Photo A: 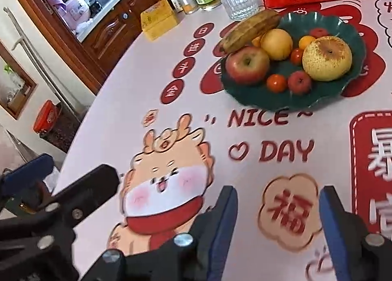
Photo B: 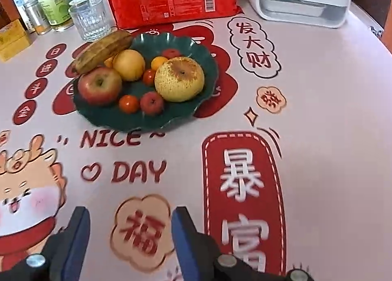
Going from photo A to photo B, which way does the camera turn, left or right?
Right
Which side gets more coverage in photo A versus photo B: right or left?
Left
